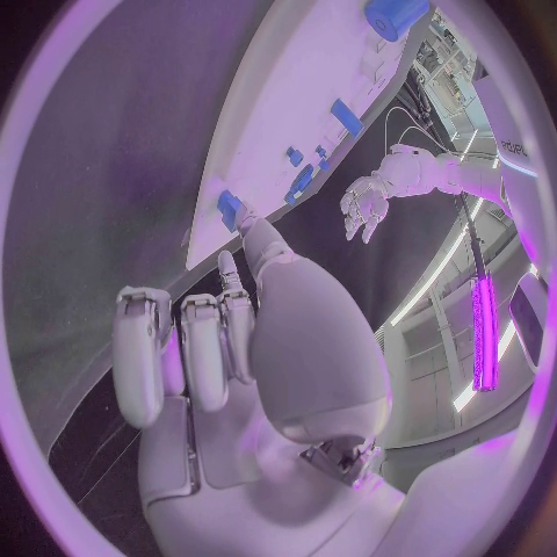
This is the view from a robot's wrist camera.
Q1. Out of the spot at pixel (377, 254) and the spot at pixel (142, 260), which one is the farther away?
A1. The spot at pixel (377, 254).

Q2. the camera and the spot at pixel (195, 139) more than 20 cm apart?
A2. No.

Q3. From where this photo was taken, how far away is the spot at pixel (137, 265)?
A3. Approximately 9.5 cm.

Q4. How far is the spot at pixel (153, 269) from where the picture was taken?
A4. Approximately 12.0 cm.

